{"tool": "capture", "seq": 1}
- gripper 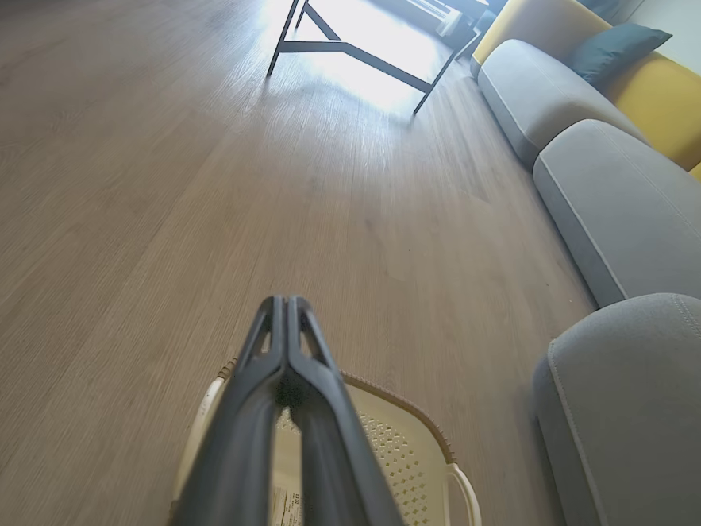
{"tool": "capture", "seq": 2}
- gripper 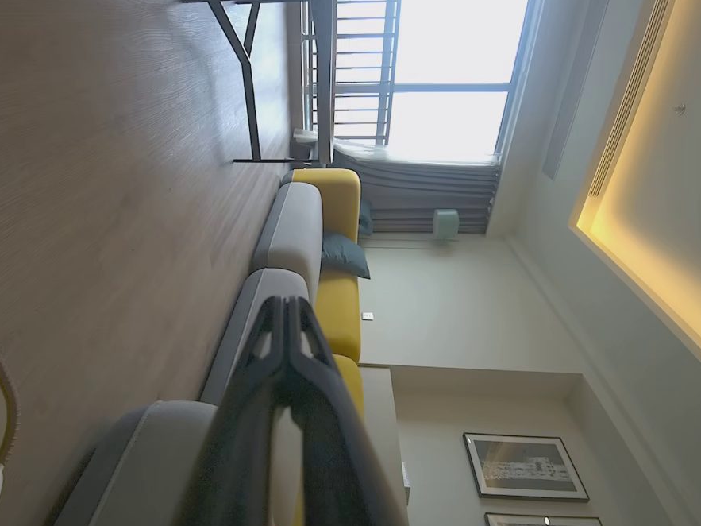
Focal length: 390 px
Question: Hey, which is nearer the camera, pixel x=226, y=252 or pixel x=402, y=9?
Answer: pixel x=226, y=252

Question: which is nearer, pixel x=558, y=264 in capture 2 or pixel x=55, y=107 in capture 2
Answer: pixel x=55, y=107 in capture 2

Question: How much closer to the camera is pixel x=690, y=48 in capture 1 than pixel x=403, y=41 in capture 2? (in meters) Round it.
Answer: 1.0

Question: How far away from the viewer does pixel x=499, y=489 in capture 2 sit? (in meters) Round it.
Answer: 2.2

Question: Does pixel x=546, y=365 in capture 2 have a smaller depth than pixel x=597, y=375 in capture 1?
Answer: No

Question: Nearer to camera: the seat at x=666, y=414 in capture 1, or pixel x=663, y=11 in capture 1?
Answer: seat at x=666, y=414 in capture 1

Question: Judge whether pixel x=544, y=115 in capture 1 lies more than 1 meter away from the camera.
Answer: Yes

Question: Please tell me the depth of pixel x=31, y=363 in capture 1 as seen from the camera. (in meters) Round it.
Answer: 0.4

